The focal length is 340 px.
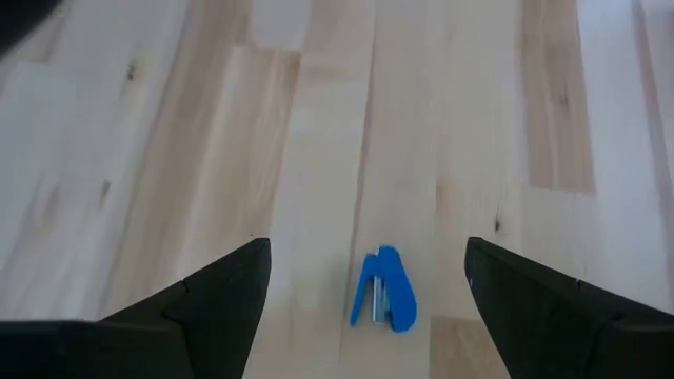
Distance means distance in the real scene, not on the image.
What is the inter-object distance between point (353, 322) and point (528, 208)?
0.369 feet

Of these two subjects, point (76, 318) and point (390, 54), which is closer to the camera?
point (76, 318)

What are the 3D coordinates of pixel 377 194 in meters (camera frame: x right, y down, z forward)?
(0.021, 0.001, 0.186)

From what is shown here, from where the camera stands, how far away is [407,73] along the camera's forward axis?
0.209 metres

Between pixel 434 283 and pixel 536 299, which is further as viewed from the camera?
pixel 434 283

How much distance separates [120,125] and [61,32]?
0.082 meters

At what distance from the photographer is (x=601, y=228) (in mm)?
182

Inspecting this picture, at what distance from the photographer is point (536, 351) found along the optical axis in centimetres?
7.5

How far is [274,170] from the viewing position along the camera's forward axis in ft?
0.622

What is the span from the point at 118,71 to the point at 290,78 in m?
0.106

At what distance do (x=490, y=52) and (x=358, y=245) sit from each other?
14.9 centimetres

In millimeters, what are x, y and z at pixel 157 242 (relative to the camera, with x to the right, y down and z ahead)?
(-95, 26, 177)

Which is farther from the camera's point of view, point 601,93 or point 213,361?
point 601,93

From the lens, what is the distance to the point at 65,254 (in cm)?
17.5

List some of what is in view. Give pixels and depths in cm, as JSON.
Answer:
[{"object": "small blue stapler", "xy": [384, 303], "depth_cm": 15.7}]

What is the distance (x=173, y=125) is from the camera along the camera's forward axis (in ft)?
0.646

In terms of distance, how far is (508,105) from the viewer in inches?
8.00

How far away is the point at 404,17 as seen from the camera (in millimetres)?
221
